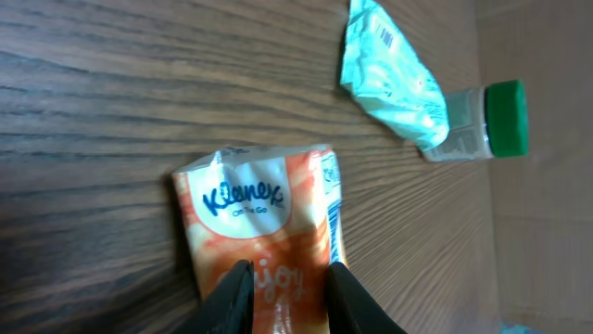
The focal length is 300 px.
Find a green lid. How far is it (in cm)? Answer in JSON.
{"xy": [507, 123], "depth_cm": 23.8}
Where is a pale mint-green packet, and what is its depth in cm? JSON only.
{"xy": [390, 83], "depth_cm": 19.8}
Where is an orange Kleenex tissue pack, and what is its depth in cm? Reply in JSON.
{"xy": [258, 191], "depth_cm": 9.7}
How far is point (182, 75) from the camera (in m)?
0.116
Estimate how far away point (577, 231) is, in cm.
50.5
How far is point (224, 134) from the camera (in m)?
0.128
